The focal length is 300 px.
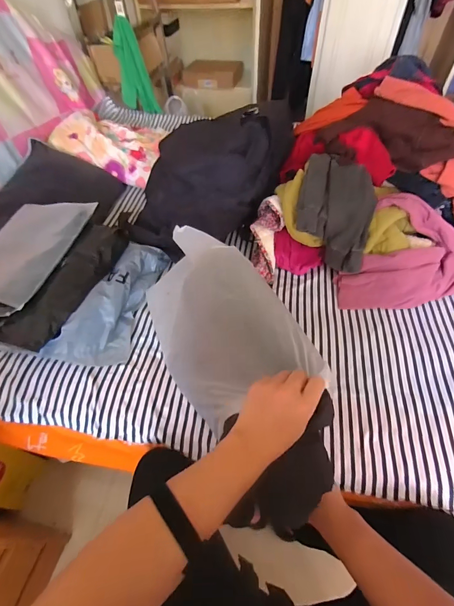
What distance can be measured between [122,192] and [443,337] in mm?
1191

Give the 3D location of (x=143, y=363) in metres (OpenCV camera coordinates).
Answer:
(-0.205, 0.149, 0.741)

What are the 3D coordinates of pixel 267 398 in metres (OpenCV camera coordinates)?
(0.051, 0.122, 0.386)

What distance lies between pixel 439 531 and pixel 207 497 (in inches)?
18.36

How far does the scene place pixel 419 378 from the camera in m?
0.69

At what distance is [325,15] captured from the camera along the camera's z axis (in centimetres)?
154.3

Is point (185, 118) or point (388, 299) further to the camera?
point (185, 118)

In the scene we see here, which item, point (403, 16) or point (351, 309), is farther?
point (403, 16)

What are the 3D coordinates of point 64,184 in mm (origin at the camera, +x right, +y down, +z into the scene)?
(-615, -448, 1140)

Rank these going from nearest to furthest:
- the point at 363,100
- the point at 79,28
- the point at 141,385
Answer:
the point at 141,385, the point at 363,100, the point at 79,28

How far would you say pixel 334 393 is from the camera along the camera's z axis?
68.1 centimetres

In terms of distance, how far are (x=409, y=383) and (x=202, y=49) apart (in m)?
2.52

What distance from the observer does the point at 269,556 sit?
783 mm

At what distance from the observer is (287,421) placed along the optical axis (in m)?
0.38

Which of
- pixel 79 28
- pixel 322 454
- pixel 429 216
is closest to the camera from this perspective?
pixel 322 454

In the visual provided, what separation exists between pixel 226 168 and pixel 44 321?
60.9 centimetres

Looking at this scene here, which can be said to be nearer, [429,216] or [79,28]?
[429,216]

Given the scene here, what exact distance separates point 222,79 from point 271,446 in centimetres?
229.8

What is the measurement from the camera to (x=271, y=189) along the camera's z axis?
92.4cm

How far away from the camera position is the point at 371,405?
0.66 m

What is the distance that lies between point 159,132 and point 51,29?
59.8 cm

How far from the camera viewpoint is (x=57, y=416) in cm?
67.6

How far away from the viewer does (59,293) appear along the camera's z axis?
2.439 ft
